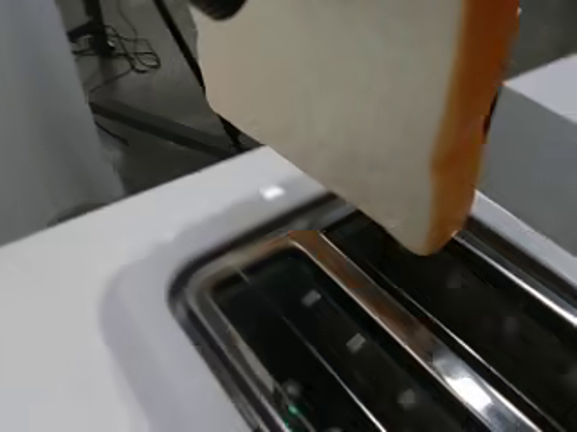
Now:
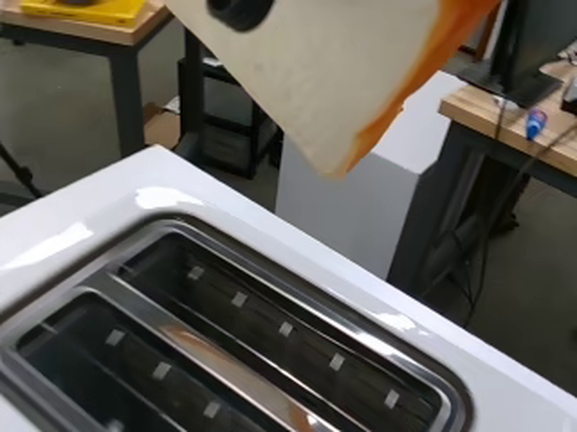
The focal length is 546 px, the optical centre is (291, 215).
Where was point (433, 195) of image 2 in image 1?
out of view
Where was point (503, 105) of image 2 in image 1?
out of view
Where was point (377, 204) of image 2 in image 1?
out of view
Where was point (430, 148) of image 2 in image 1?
out of view
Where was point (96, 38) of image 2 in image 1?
out of view
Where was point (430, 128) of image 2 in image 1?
out of view
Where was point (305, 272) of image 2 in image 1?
[560, 268]
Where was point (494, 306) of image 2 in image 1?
out of view
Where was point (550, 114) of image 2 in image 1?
out of view
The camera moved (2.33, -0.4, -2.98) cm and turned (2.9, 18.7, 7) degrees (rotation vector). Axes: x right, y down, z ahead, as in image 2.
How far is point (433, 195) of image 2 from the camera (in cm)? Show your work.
In image 1: out of view, so can't triangulate
Depth by eye ≈ 122.2 cm
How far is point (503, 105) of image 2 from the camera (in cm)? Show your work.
In image 1: out of view, so can't triangulate
Depth by eye ≈ 104.4 cm
